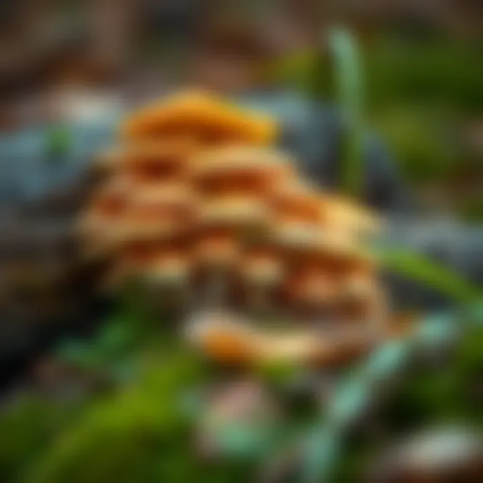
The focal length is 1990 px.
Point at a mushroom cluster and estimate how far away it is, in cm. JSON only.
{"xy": [231, 225], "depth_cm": 52.6}
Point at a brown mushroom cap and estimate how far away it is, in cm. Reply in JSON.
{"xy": [239, 170], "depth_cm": 53.7}
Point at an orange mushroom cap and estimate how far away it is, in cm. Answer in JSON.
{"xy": [200, 120], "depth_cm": 55.2}
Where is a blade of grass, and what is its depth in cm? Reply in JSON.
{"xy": [349, 106], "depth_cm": 61.5}
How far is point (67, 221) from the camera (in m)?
0.584
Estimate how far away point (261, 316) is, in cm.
51.9
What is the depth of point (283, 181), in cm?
54.3
